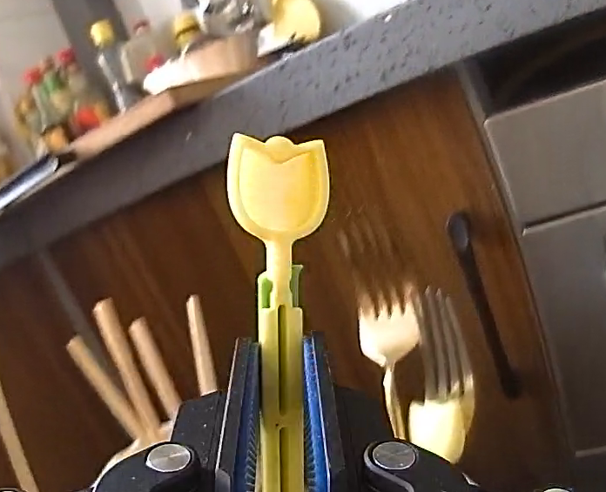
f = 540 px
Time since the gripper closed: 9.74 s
How far away from the viewer does the yellow tulip-shaped plastic utensil at x=278, y=191 sit?
12.4 cm

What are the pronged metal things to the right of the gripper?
Forks

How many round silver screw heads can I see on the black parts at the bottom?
Two

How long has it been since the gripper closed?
It has been 9.74 seconds since the gripper closed.

Between pixel x=415, y=341 and pixel x=20, y=207, which is nearer the lens?
pixel x=415, y=341

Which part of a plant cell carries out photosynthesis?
The chloroplast

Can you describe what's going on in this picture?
A gripper is holding up a yellow piece in a kitchen, seen at a tilted angle. Behind it are wooden cabinet fronts under a dark speckled countertop with bottles on it. Some wooden sticks stand on the left and forks on the right.

